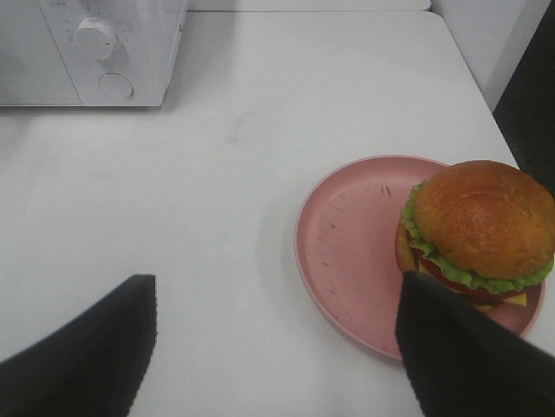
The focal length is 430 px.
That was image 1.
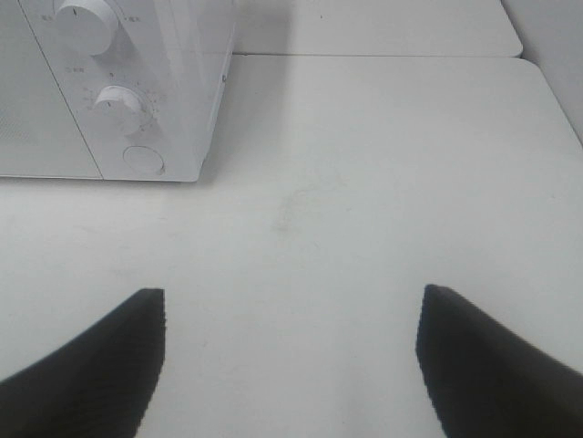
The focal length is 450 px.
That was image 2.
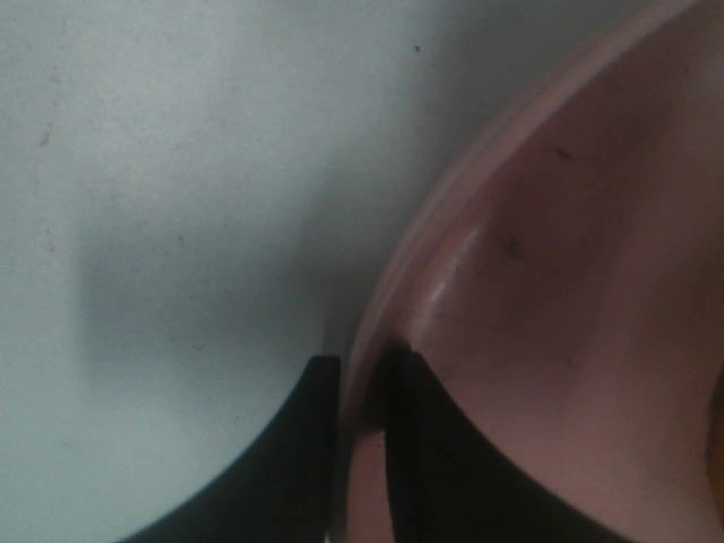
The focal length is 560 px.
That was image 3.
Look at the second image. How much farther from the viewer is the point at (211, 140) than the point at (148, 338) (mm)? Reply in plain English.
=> The depth gap between the point at (148, 338) and the farther point at (211, 140) is 384 millimeters.
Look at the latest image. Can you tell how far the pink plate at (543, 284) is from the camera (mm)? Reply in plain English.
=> The pink plate at (543, 284) is at a depth of 114 millimeters.
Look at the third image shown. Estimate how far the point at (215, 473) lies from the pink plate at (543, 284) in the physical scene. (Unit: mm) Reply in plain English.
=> Going straight from the pink plate at (543, 284) to the point at (215, 473) covers 81 millimeters.
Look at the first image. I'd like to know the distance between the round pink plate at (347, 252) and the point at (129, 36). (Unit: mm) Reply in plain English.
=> Taking depth into account, the round pink plate at (347, 252) and the point at (129, 36) are 296 millimeters apart.
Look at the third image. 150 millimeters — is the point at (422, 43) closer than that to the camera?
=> Yep
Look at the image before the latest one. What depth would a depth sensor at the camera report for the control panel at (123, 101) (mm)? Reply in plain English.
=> The distance from the camera to the control panel at (123, 101) is 342 millimeters.
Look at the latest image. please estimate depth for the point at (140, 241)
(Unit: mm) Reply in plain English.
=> By my estimate, the point at (140, 241) is 106 millimeters from the camera.
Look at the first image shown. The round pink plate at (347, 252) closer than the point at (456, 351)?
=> Nope
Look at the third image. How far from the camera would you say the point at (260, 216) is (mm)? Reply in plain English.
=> The scene depth at the point at (260, 216) is 106 millimeters.
